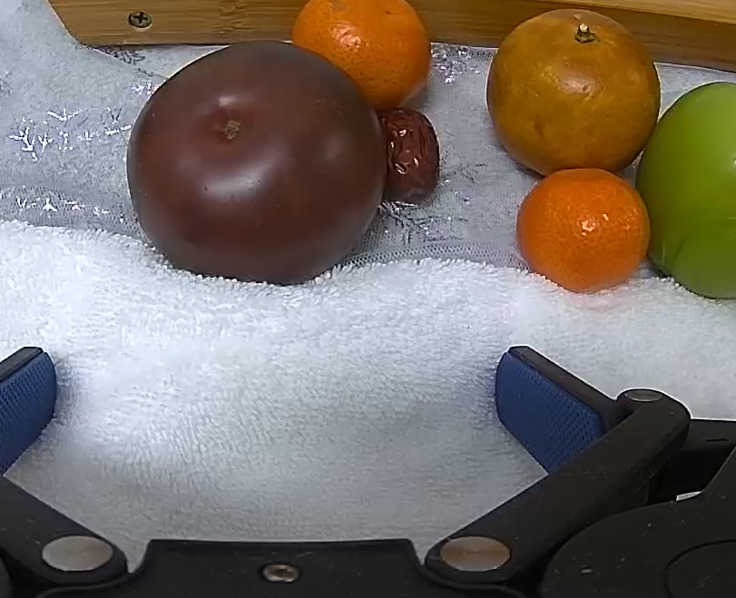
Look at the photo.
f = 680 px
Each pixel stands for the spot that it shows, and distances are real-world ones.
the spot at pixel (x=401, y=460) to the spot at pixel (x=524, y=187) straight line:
9.5 cm
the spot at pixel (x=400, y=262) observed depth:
17.2 cm
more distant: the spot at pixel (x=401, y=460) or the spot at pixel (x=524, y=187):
the spot at pixel (x=524, y=187)
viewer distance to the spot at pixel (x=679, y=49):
22.7 cm
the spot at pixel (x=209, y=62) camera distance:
15.9 cm
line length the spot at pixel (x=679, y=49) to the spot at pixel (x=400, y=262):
14.9 cm
